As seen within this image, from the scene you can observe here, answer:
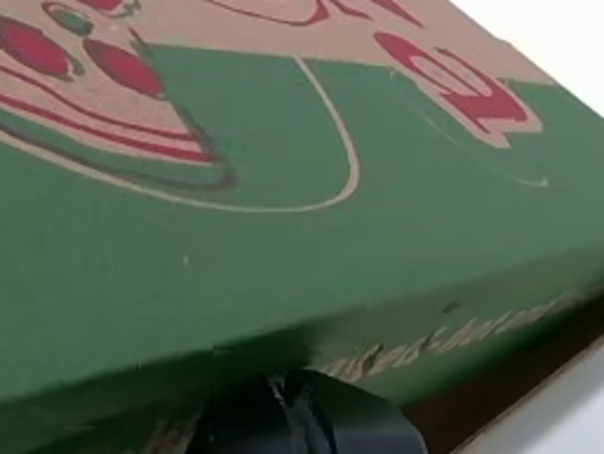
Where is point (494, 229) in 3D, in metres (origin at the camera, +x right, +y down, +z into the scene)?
(0.026, 0.001, 0.131)

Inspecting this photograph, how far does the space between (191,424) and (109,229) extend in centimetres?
2.0

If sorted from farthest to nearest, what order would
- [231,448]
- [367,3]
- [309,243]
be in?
[367,3] → [309,243] → [231,448]

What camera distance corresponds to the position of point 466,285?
115mm

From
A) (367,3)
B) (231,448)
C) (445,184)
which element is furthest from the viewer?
(367,3)

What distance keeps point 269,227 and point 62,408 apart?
0.116ft

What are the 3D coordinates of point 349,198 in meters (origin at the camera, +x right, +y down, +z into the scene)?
(0.005, -0.003, 0.111)

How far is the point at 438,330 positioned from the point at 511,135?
0.054 m

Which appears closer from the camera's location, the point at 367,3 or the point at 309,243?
the point at 309,243

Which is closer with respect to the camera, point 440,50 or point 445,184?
point 445,184

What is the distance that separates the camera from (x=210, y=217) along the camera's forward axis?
0.090m

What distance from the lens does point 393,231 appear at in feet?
0.365

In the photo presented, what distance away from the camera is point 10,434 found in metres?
0.064

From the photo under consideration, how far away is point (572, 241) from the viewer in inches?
5.78

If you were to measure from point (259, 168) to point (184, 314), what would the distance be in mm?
31

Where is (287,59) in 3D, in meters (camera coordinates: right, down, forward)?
(-0.002, -0.024, 0.135)

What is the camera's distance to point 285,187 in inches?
4.10

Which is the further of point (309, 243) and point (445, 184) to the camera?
point (445, 184)

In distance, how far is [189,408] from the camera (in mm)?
81

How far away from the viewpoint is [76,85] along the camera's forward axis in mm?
96

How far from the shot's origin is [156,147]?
0.311 feet

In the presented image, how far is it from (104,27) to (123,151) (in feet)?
0.089
